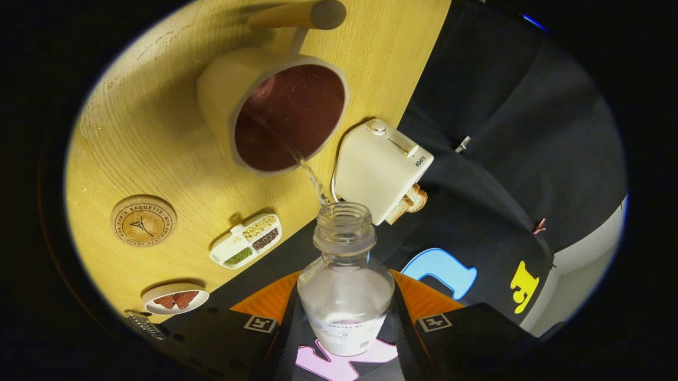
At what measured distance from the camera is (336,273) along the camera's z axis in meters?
0.10

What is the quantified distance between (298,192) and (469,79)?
3.067 feet

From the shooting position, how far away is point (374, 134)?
1.070 ft

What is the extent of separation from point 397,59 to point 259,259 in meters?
0.66

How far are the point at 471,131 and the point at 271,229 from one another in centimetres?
97.8

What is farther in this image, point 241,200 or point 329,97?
point 241,200

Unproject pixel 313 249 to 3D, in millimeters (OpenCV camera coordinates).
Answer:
(-78, 199, 546)

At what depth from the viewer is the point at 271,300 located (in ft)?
0.30

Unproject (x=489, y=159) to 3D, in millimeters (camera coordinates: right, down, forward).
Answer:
(763, -185, 757)

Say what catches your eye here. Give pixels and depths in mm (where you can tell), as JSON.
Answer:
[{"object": "round wooden coaster", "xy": [143, 221]}, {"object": "wooden handle", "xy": [297, 14]}, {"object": "cream cup", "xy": [274, 110]}, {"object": "small white dish", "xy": [174, 298]}, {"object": "cream toaster", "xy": [380, 170], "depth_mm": 315}, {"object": "yellow wooden table", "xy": [144, 131]}]

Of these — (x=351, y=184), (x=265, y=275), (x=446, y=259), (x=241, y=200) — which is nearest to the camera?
(x=241, y=200)

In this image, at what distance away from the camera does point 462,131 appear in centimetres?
78.6

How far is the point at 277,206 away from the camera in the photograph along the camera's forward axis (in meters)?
0.37

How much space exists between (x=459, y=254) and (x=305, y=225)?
569mm

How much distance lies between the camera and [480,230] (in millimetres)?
649

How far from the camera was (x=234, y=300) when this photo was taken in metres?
0.43

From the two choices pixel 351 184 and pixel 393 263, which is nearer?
pixel 351 184

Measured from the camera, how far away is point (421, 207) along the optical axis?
416 mm
